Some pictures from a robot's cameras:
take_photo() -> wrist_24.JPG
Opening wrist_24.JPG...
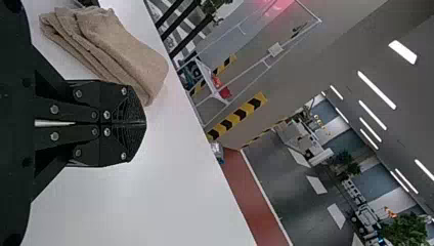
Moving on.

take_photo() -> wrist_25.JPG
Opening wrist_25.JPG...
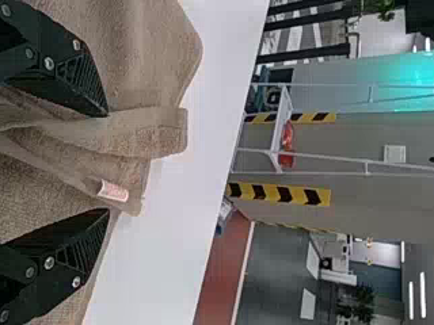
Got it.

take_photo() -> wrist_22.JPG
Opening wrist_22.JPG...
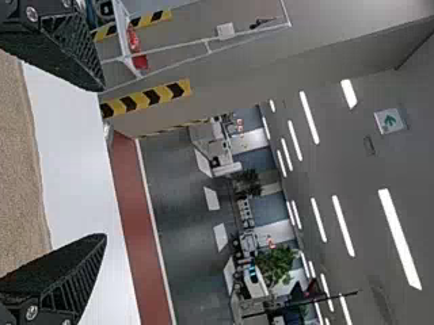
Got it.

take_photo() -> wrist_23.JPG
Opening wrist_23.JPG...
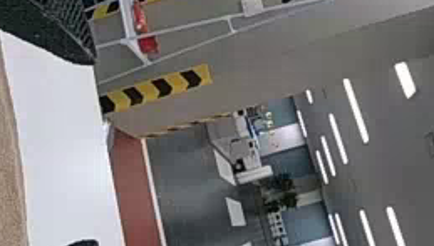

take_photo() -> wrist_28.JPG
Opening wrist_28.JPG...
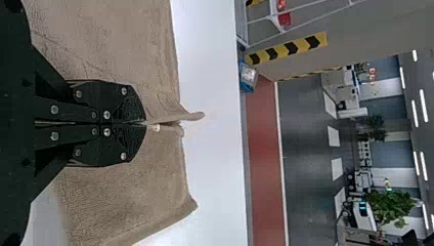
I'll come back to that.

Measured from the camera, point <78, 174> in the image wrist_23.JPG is 45 centimetres away.
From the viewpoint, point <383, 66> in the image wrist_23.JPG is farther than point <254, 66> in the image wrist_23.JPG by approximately 49 centimetres.
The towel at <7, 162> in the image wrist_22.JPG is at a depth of 27 centimetres.
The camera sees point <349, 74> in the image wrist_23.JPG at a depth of 273 centimetres.
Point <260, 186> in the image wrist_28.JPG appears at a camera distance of 243 centimetres.
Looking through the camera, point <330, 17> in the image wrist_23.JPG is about 216 centimetres away.
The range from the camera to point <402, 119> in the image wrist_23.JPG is 438 centimetres.
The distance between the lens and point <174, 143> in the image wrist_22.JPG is 518 centimetres.
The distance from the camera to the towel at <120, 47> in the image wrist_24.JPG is 43 centimetres.
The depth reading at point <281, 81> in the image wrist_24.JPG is 215 centimetres.
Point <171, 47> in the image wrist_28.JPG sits 33 centimetres from the camera.
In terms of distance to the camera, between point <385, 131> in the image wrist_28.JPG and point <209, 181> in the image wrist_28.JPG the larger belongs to point <385, 131> in the image wrist_28.JPG.
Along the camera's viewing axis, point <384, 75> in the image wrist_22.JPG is 305 centimetres out.
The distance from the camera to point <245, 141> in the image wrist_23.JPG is 923 centimetres.
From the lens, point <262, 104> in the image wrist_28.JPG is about 271 centimetres away.
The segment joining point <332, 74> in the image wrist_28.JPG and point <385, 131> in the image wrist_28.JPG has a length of 755 centimetres.
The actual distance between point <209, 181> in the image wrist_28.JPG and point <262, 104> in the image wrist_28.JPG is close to 240 centimetres.
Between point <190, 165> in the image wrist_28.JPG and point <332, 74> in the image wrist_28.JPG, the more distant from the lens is point <332, 74> in the image wrist_28.JPG.
